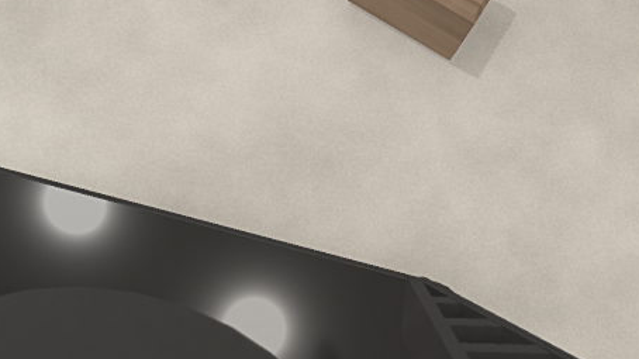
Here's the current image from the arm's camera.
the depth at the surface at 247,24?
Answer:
203 mm
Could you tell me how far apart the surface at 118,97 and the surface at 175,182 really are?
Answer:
32 mm
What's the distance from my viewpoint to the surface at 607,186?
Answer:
203 mm
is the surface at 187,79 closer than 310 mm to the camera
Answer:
Yes
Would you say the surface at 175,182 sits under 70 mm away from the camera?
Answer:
No
